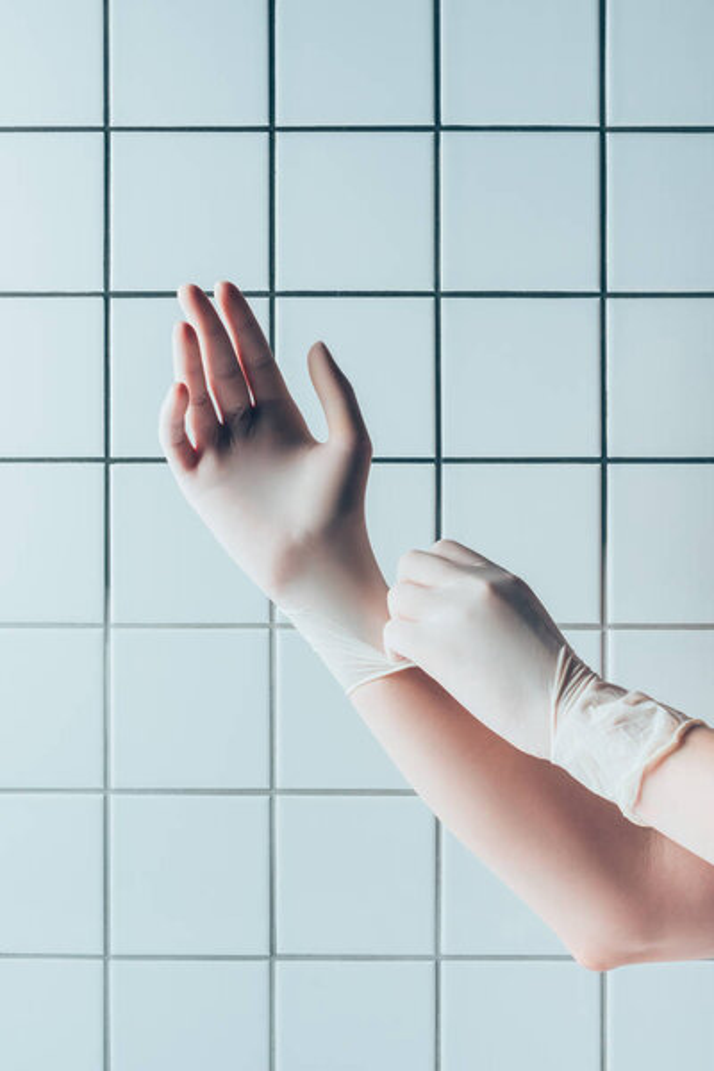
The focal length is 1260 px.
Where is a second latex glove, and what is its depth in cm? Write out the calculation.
Pixel: (523, 672)
Opposite edges: (398, 572), (648, 768)
Size in pixels = sqrt((648 - 398)**2 + (768 - 572)**2) = 318 px
Physical size ~ 16.2 cm
Depth = focal length * physical size / size in pixels = 1260 * 16.2 / 318 = 64.2 cm
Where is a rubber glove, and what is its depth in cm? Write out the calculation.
Pixel: (277, 479)
Opposite edges: (184, 286), (370, 679)
Size in pixels = sqrt((370 - 184)**2 + (679 - 286)**2) = 435 px
Physical size ~ 24.2 cm
Depth = focal length * physical size / size in pixels = 1260 * 24.2 / 435 = 70.1 cm
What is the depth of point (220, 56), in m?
0.887
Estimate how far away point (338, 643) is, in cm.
70.2
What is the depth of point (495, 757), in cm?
69.5
